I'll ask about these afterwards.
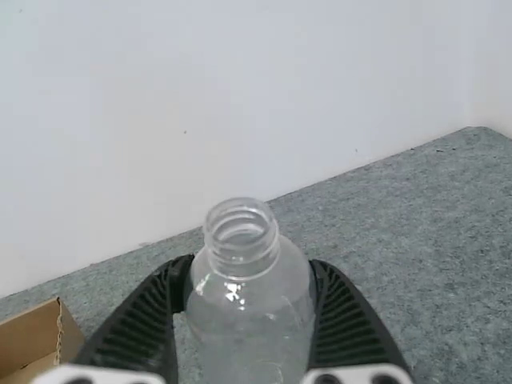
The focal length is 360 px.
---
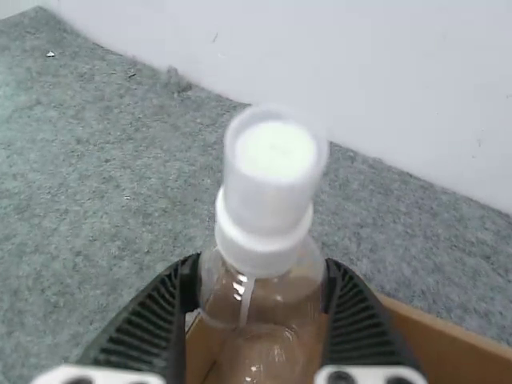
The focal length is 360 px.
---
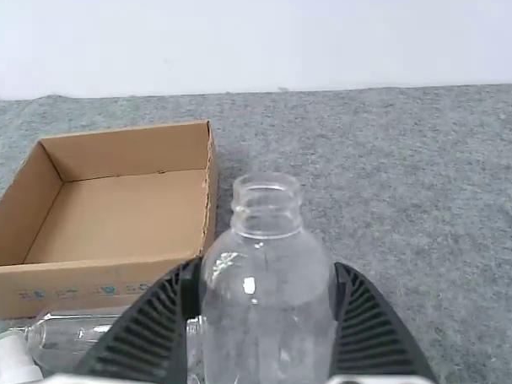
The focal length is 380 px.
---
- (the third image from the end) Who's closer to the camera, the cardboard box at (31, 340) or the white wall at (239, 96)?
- the cardboard box
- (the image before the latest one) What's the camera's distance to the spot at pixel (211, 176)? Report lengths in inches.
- 10.7in
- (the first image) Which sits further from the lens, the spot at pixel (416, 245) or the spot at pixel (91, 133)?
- the spot at pixel (91, 133)
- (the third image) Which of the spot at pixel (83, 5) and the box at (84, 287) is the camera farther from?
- the spot at pixel (83, 5)
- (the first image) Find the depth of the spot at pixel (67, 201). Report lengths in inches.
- 17.5in
